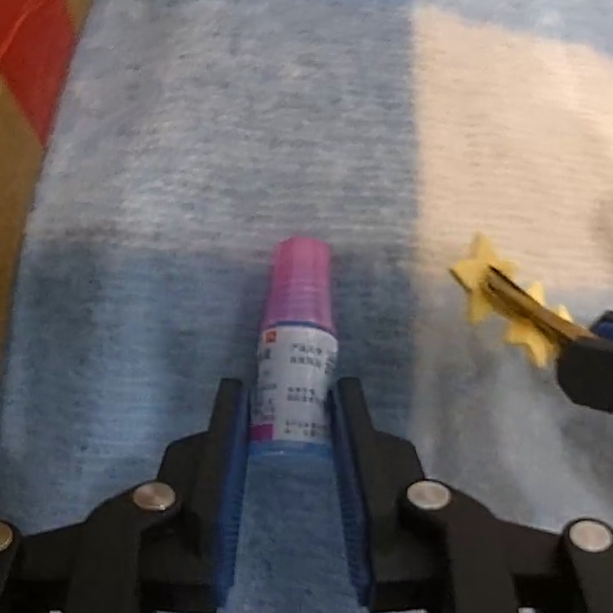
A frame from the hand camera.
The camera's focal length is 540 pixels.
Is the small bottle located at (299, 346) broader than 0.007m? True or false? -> True
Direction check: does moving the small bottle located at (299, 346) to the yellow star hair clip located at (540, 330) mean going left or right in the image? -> Right
